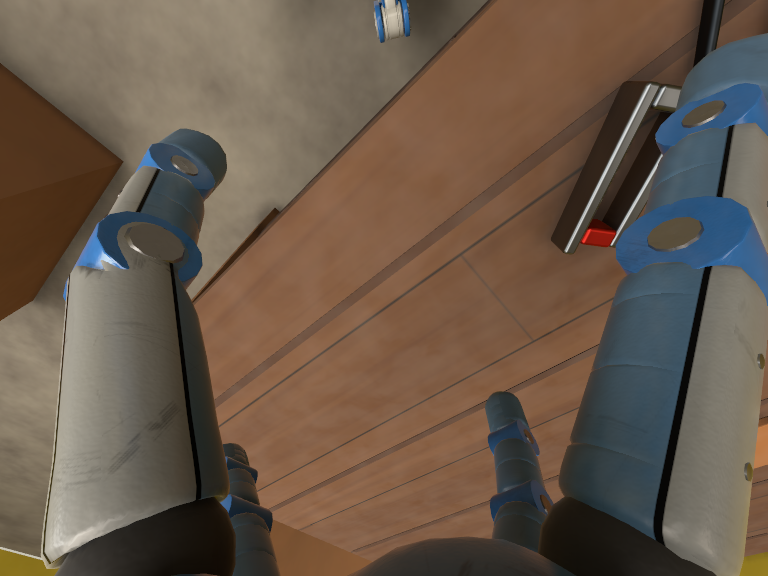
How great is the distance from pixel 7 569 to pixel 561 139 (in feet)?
14.523

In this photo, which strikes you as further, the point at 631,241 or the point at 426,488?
the point at 426,488

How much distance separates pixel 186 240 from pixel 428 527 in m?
0.709

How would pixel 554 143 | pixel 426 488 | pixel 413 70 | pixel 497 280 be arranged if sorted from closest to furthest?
1. pixel 554 143
2. pixel 497 280
3. pixel 426 488
4. pixel 413 70

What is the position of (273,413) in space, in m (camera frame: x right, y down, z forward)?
(-0.143, 0.163, 0.417)

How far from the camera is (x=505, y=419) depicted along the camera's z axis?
5.98 inches

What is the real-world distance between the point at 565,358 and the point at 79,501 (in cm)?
40.7

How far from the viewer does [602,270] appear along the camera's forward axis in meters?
0.300

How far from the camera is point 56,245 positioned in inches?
40.29

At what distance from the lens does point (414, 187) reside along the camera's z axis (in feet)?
0.852

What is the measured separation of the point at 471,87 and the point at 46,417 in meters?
2.379

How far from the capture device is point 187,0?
75.8 centimetres

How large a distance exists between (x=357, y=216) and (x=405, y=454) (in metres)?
0.363

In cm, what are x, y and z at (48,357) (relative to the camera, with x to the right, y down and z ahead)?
(-145.2, 30.1, 139.1)

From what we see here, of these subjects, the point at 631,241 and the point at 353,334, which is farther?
the point at 353,334

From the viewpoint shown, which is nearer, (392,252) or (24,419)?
(392,252)

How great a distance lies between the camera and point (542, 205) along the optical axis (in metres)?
0.267

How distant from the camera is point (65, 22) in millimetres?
781

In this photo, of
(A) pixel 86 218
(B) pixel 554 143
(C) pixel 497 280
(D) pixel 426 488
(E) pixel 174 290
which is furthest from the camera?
(A) pixel 86 218

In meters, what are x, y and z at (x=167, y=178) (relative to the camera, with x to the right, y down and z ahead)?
(-0.051, -0.026, 0.076)

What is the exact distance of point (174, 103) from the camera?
87.2 cm

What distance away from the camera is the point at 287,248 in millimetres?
289

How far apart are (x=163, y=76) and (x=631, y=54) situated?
3.438ft
